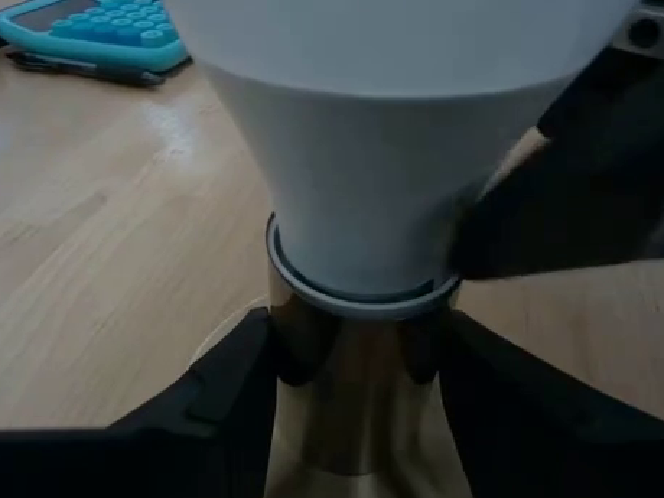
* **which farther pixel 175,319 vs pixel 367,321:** Pixel 175,319.
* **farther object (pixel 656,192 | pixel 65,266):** Pixel 65,266.
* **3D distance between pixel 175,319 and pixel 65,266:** 6 cm.
